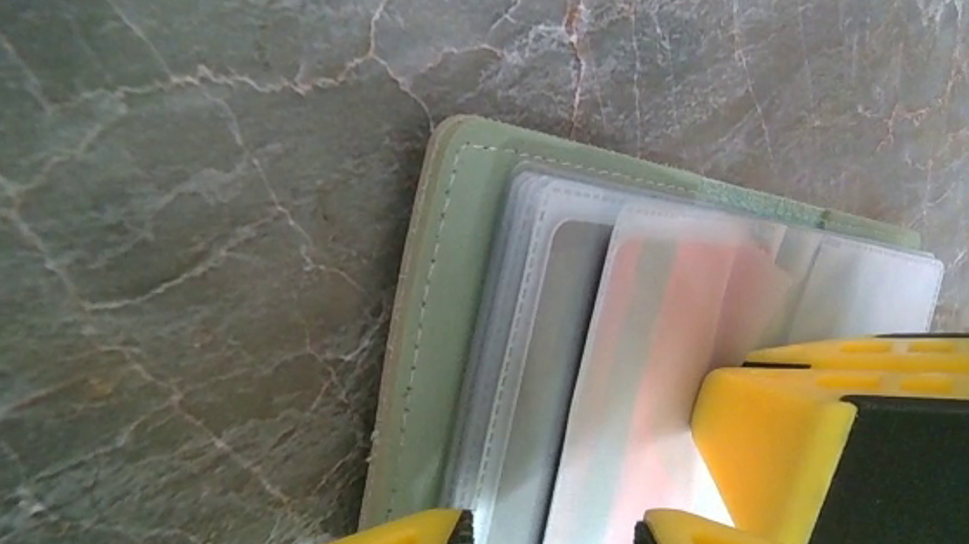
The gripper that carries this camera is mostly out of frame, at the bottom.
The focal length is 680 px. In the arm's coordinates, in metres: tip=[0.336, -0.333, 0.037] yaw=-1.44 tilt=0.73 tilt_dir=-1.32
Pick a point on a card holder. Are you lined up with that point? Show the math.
Card holder: pixel (423, 321)
Spot straight below the gripper: (489, 489)
Error right in the picture ≈ -0.005 m
Error up in the picture ≈ 0.029 m
Picture right, in the arm's axes = (cos(yaw), sin(yaw)) = (cos(-1.44), sin(-1.44)) = (0.130, -0.991)
Picture up, in the arm's axes = (-sin(yaw), cos(yaw)) = (0.991, 0.130)
Move = error right * picture right + error up * picture up = -0.005 * (0.130, -0.991) + 0.029 * (0.991, 0.130) = (0.028, 0.009) m
New position = tip + move = (0.336, -0.333) + (0.028, 0.009) = (0.364, -0.324) m
Length of the move = sqrt(0.028^2 + 0.009^2) = 0.029 m
Lined up (within 0.02 m)? 0.029 >= 0.02, so no
